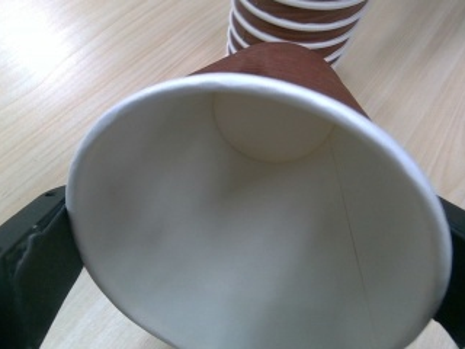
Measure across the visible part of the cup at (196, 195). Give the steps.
True size ≈ 6.5 cm
Edge pixels: (67, 195), (435, 195)
Size in pixels = 435 − 67 = 368 px
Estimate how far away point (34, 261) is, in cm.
5.7
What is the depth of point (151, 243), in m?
0.09
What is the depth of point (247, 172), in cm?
13.1
